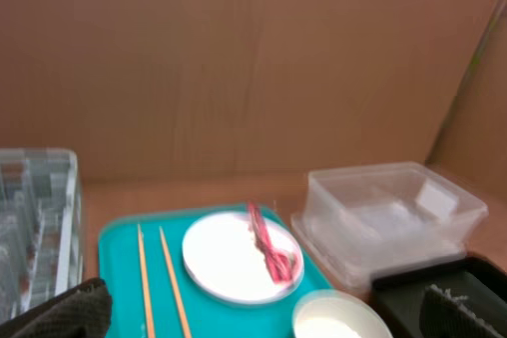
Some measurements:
> How far forward must the end effector still travel before its fingertips draw level with the plate at pixel (224, 261)? Tell me briefly.
31.6 cm forward.
> hmm, the plate at pixel (224, 261)... left of my hand or right? Answer in a sentence.
It's left for the plate at pixel (224, 261).
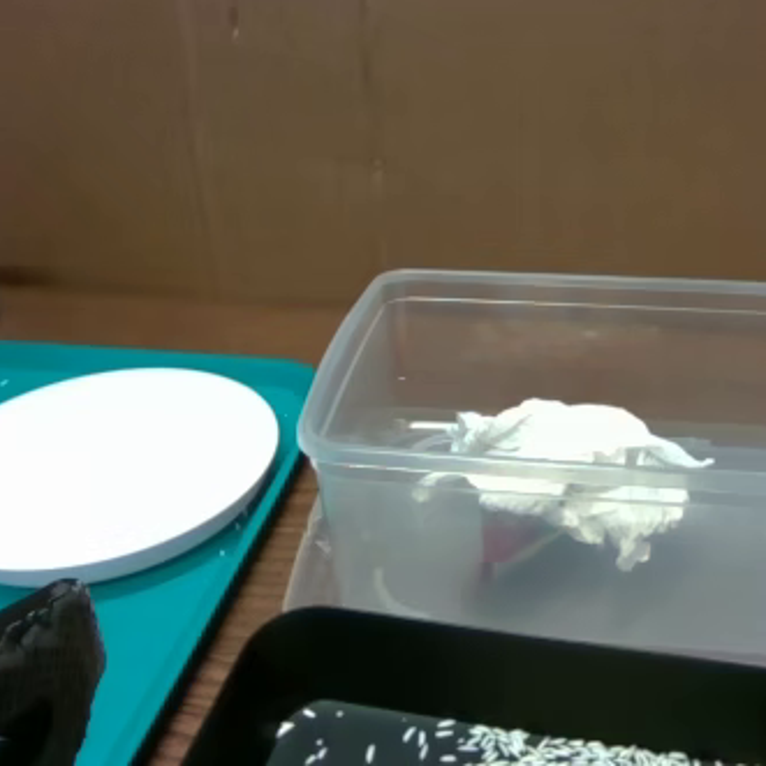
> How far forward must the end effector still travel before its fingertips draw level with the plate at pixel (86, 480)? Tell me briefly.
26.8 cm forward.
> hmm, the plate at pixel (86, 480)... left of my hand or right? Answer in a sentence.
It's left for the plate at pixel (86, 480).
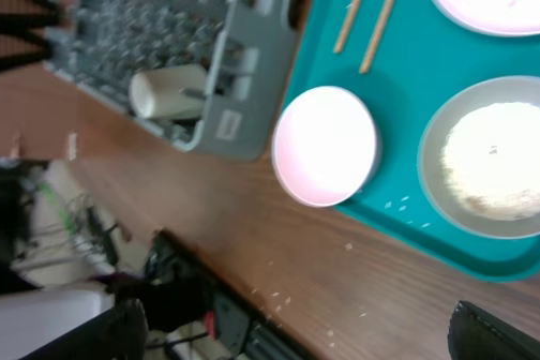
> How far forward must the end effector still travel before its fingertips draw level with the pink bowl at pixel (326, 133)? Tell me briefly.
28.8 cm forward.
> hmm, the pink bowl at pixel (326, 133)... left of my hand or right? Answer in a sentence.
It's right for the pink bowl at pixel (326, 133).
